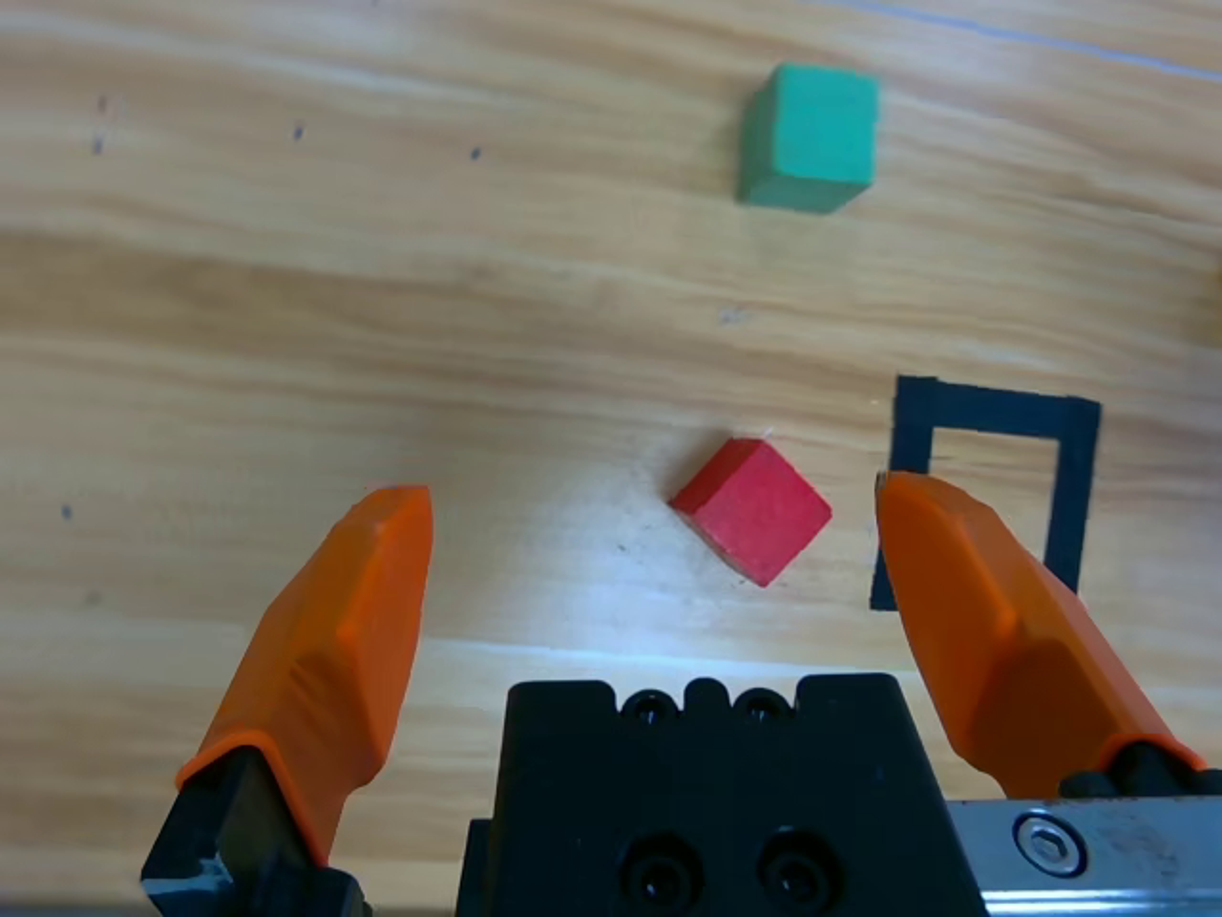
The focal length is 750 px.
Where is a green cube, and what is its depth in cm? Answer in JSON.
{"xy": [812, 134], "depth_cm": 27.3}
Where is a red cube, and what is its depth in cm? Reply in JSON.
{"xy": [749, 509], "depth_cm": 27.6}
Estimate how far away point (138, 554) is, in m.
0.284
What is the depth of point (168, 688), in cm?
28.8
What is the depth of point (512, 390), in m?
0.302
